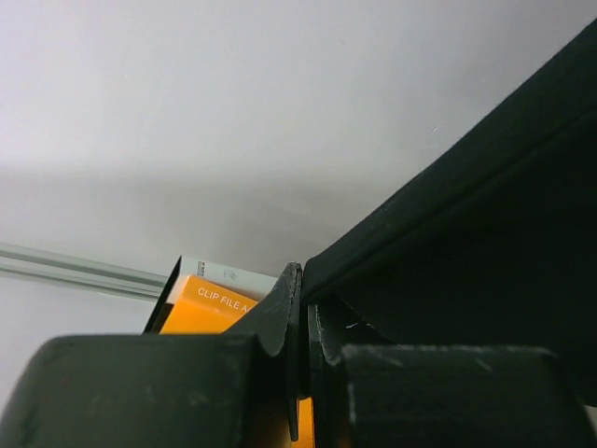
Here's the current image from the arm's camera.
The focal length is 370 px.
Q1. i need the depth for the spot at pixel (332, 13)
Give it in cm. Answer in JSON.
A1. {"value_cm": 31.4}

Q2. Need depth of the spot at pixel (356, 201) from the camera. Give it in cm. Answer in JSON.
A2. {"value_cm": 49.1}

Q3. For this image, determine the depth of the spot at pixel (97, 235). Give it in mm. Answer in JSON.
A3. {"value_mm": 475}

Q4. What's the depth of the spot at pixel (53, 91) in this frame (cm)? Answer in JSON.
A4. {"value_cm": 33.2}

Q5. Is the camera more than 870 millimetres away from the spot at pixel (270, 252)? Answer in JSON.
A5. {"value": false}

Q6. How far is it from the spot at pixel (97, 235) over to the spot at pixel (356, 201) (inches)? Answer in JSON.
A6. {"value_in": 13.6}

